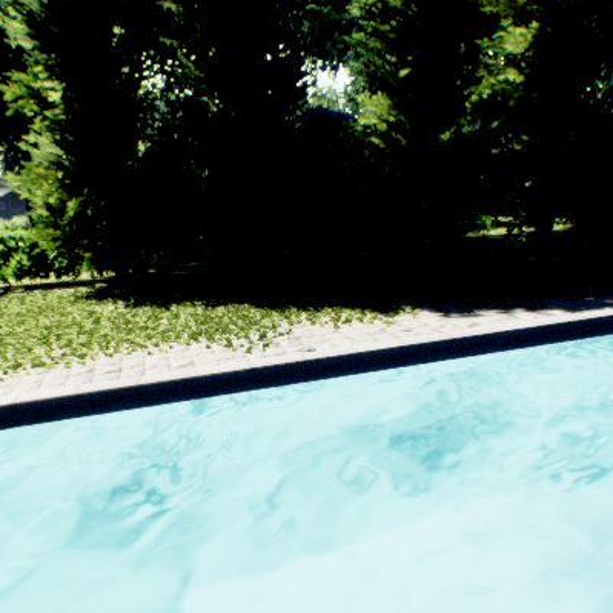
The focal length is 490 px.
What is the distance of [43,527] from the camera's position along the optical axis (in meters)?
6.74

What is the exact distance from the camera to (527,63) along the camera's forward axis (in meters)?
15.8

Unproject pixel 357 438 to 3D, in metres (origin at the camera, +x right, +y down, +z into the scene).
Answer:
(0.81, 2.22, 8.12)

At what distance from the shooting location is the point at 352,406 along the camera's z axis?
314 inches

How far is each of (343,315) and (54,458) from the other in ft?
19.3

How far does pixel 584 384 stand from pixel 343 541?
210 inches

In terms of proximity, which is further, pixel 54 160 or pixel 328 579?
pixel 54 160

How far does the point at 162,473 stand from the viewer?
7167 mm

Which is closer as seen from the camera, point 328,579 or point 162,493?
point 328,579

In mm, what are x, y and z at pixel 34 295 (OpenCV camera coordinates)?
(-7911, -284, 13575)

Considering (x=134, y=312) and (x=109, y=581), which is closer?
(x=109, y=581)

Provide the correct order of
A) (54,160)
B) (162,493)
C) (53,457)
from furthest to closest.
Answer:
(54,160) > (162,493) > (53,457)

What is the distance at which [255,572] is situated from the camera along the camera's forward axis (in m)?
6.81

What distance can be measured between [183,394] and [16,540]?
130 inches

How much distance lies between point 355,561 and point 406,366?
3.08 meters

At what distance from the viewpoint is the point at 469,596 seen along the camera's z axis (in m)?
6.25

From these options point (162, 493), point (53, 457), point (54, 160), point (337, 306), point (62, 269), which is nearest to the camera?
point (53, 457)

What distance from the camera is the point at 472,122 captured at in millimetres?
18032

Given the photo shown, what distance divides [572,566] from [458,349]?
11.1ft

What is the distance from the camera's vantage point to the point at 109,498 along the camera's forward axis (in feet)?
22.9

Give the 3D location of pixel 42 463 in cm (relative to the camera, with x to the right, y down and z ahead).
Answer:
(-381, 227, 655)

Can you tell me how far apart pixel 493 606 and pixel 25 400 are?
6641 millimetres

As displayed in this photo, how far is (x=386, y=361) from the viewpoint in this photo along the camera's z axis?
799cm
